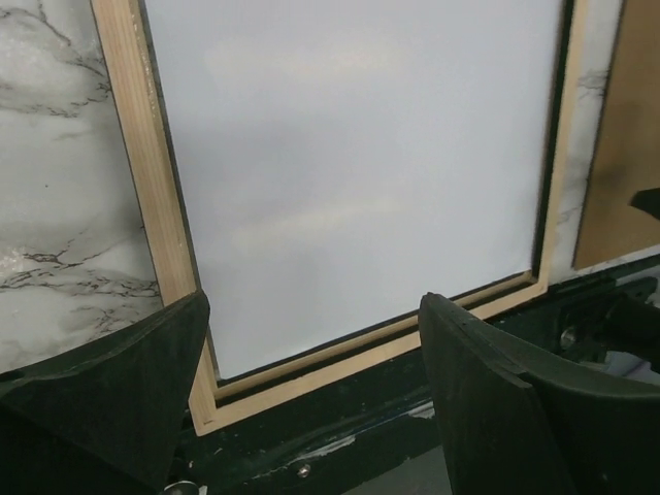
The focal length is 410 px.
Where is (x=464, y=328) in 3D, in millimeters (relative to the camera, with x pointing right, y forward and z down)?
(34, 104, 20)

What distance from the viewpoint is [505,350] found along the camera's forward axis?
89mm

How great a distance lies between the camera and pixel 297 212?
0.261 metres

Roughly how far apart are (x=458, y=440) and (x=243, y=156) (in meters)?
0.187

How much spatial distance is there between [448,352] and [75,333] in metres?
0.204

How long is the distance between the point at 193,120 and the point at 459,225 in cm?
22.0

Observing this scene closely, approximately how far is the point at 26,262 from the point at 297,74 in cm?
17.4

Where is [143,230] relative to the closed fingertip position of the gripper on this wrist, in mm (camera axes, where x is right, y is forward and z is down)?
(-97, 71, -31)

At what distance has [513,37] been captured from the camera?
30.3 centimetres

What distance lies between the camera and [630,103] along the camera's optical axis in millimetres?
394

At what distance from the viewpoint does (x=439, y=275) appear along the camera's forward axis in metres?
0.340

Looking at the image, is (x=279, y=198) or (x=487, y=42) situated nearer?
(x=279, y=198)

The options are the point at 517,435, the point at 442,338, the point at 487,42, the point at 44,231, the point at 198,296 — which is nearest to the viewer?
the point at 517,435

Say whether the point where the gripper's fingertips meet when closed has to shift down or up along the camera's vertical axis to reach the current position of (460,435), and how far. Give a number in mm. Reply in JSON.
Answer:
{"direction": "down", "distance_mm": 27}

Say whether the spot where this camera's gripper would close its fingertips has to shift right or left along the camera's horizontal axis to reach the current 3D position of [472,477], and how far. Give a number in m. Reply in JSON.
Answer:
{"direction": "right", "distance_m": 0.039}

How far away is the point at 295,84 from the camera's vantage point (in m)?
0.235

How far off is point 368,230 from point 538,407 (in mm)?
231

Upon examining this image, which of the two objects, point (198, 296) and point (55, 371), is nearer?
point (55, 371)

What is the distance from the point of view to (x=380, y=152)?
0.277 metres

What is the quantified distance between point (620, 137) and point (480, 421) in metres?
0.435

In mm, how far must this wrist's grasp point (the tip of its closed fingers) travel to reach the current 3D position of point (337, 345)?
151

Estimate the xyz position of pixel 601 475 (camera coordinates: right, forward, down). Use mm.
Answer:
(37, 54, 30)

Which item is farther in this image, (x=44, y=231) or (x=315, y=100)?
(x=315, y=100)

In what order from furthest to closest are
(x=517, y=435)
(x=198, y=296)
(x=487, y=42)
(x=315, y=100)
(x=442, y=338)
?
(x=487, y=42) > (x=315, y=100) > (x=198, y=296) > (x=442, y=338) > (x=517, y=435)

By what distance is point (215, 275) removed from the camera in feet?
0.809

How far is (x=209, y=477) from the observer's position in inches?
11.28

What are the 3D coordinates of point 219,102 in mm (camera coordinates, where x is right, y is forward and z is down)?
(-62, 219, -81)
